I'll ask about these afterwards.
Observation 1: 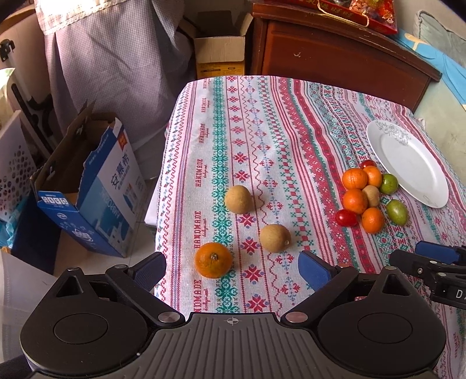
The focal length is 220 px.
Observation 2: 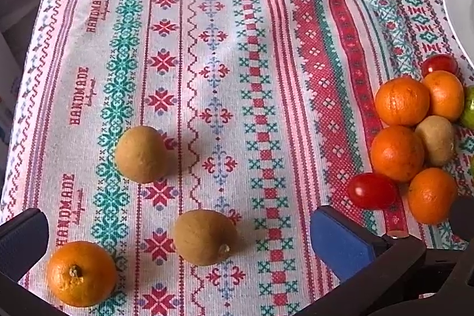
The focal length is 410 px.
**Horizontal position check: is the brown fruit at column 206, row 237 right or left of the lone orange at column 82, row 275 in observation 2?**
Right

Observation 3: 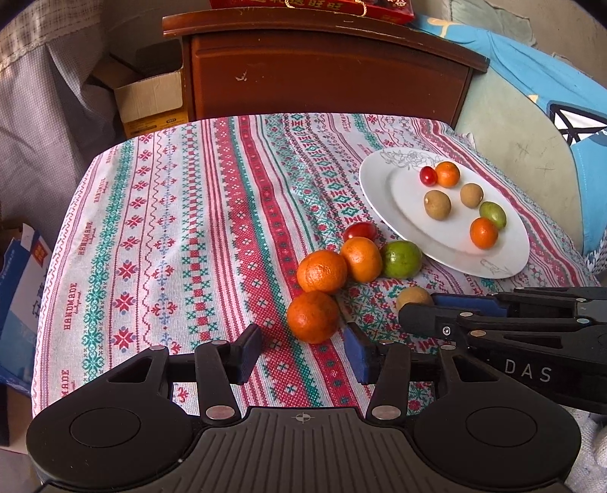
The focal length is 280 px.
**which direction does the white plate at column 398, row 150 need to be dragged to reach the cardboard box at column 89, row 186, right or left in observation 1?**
Left

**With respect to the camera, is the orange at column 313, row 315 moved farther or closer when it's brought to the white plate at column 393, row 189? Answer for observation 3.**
Farther

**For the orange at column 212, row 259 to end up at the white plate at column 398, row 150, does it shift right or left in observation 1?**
Right

